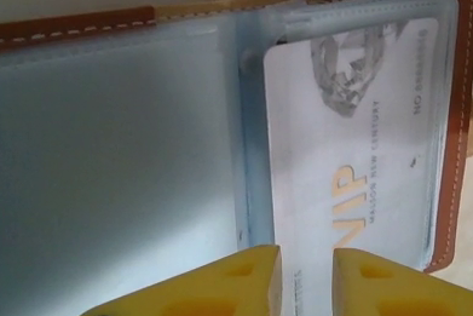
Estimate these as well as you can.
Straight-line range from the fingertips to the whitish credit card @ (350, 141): 39 mm.
